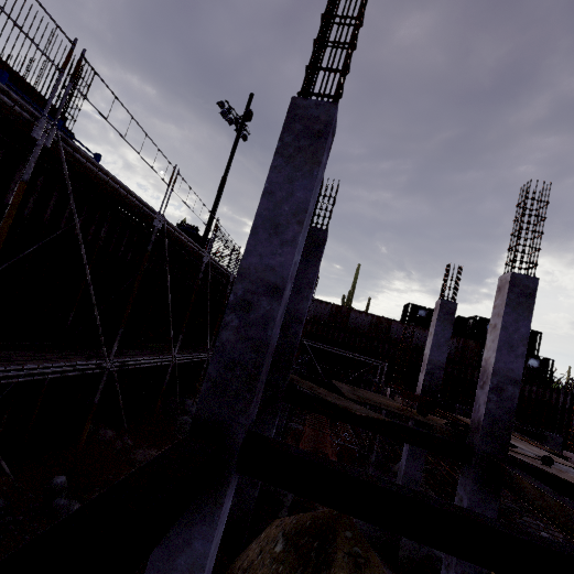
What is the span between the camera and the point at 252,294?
4.10 metres

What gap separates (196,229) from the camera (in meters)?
28.4

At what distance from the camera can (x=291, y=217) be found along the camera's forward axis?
421 cm

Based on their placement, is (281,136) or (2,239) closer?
(281,136)

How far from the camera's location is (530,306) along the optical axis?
8594 millimetres

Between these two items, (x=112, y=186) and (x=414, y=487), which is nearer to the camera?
(x=112, y=186)

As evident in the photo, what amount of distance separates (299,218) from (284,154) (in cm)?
86

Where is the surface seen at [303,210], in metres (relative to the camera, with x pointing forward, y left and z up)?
(4.21, -0.19, 0.92)

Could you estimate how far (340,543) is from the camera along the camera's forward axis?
5.33 meters

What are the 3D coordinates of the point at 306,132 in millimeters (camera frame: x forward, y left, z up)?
(4371, -241, 1934)

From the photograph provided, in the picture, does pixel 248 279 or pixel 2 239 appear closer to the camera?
pixel 248 279

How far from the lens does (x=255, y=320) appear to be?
13.3 feet

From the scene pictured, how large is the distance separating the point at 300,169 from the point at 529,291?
23.5 feet

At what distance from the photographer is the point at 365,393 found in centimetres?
1230

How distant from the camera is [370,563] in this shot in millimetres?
5243

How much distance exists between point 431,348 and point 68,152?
1269cm

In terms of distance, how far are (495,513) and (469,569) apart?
1.24 metres

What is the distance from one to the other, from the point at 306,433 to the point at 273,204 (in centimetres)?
1320

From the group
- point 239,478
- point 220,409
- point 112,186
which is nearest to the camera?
point 220,409

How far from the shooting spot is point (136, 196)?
305 inches

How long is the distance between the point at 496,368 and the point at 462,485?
2.77m

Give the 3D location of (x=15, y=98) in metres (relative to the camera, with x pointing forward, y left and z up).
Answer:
(4.52, 3.74, 2.60)

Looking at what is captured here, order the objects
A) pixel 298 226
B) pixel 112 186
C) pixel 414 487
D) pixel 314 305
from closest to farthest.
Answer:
1. pixel 298 226
2. pixel 112 186
3. pixel 414 487
4. pixel 314 305
